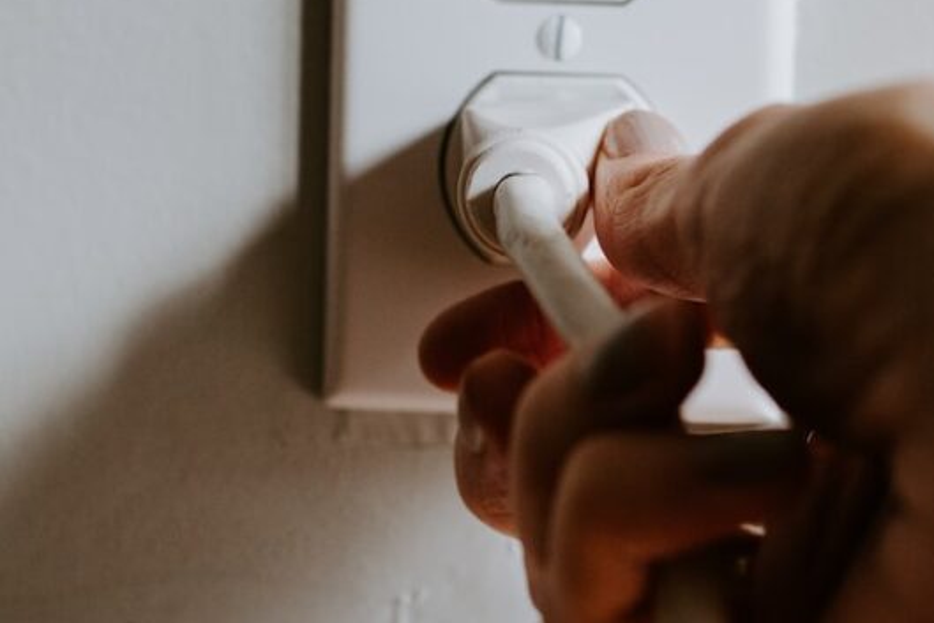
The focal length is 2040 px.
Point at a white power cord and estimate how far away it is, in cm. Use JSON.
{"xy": [551, 260], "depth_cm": 26.0}
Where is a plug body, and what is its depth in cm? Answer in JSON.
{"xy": [530, 147], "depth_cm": 29.9}
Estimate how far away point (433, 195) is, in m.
0.324
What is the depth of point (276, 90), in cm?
33.2
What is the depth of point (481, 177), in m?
0.299
